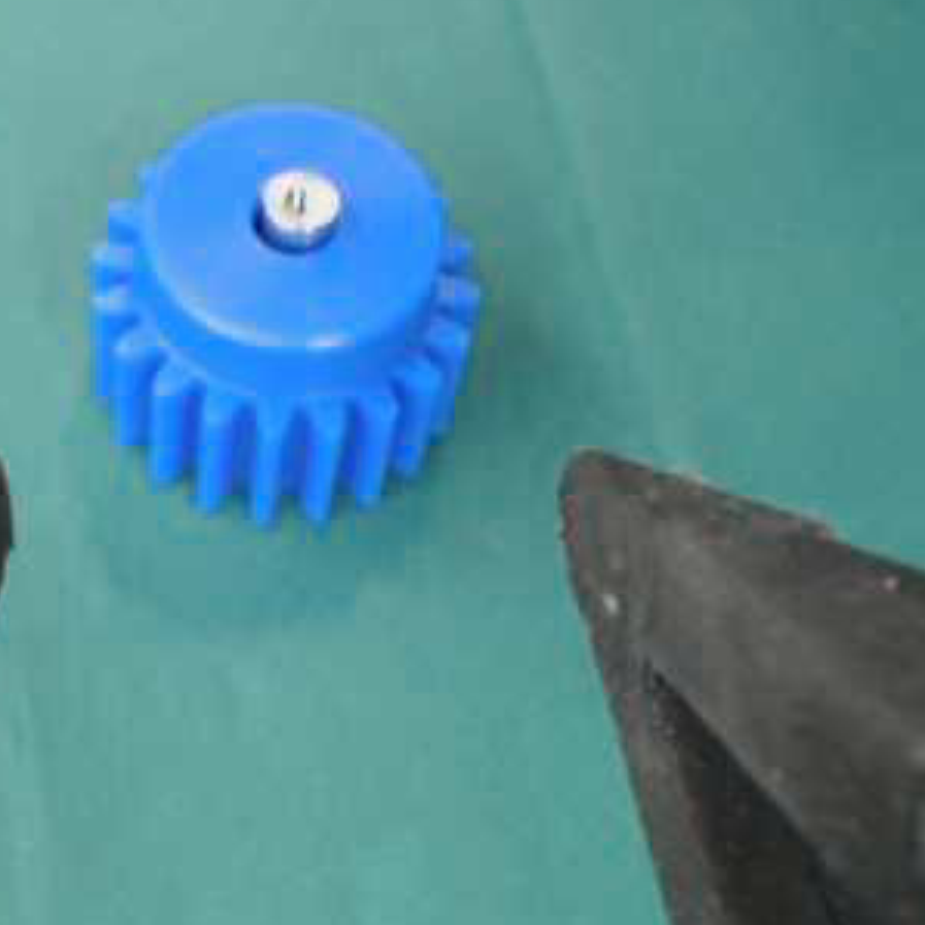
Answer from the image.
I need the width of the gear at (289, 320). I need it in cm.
Something like 6.3 cm.
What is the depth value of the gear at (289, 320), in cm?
That's 31.0 cm.
